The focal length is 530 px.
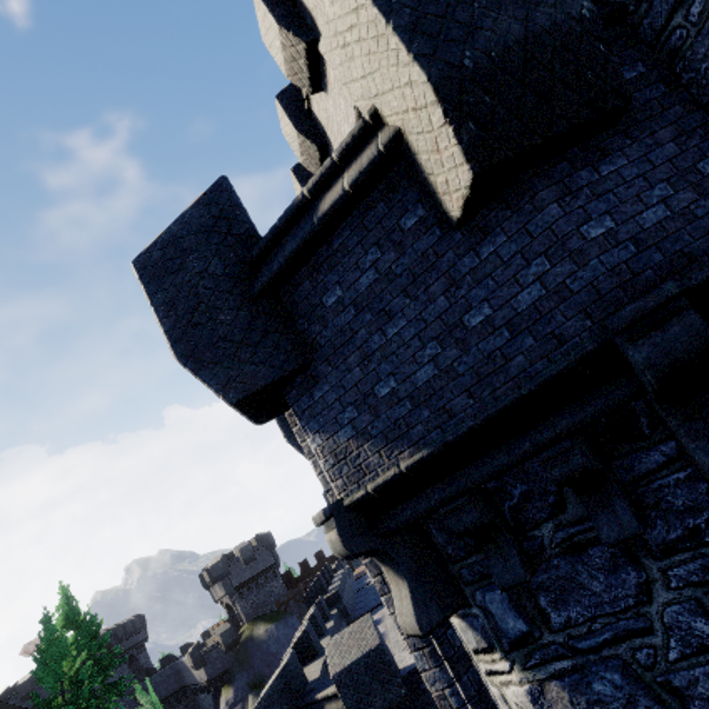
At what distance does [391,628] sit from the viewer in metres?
21.4

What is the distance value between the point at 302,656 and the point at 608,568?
17438 mm

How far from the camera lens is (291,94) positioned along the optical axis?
12.8 meters

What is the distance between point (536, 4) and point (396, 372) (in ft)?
9.56

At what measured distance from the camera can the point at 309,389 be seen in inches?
206

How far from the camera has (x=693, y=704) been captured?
12.8 ft

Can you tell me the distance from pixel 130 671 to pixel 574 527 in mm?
74870

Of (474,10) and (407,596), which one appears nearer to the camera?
(474,10)

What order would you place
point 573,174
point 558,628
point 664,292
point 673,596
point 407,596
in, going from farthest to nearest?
point 407,596 > point 558,628 > point 673,596 > point 573,174 > point 664,292

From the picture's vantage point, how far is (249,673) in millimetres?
52236

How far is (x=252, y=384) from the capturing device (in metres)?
5.07

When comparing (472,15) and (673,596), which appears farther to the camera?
(673,596)

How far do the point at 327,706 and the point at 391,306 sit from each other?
1341 centimetres

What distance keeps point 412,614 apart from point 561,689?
1.36m

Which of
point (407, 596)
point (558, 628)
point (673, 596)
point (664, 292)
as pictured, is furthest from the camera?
point (407, 596)

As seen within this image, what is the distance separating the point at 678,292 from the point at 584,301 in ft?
1.87

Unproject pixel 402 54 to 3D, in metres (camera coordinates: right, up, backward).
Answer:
(0.32, 1.95, -3.30)

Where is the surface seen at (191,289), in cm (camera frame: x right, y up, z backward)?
(-156, 65, -533)

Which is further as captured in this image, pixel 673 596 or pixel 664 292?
pixel 673 596

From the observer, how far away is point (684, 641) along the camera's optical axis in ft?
12.7

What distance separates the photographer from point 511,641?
479cm

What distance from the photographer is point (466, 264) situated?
3.98 metres

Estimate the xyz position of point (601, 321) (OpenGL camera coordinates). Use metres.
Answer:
(1.66, 0.23, -3.41)
